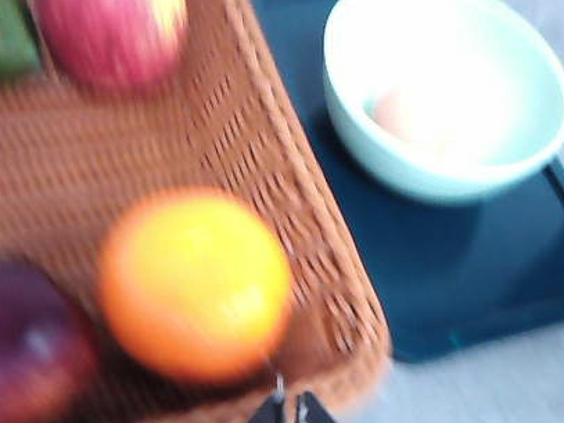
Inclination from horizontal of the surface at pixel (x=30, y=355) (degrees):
30
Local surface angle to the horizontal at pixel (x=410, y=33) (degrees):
54
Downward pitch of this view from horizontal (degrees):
54
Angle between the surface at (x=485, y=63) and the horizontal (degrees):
65
